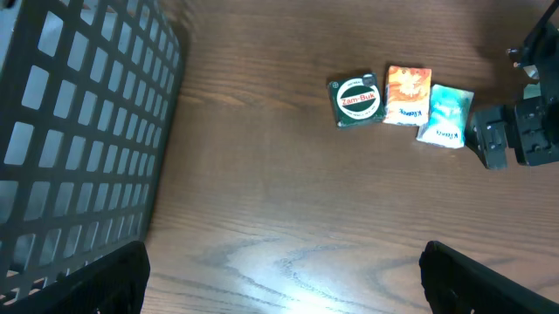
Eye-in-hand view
<question>how far ahead of the gripper tips is the teal packet at (441, 133) along its axis
A) 42.6 cm B) 26.6 cm</question>
<answer>B) 26.6 cm</answer>
<question>Lateral offset, tool tip to the teal packet at (441, 133)?
A) left 20.3 cm B) right 20.3 cm</question>
<answer>B) right 20.3 cm</answer>
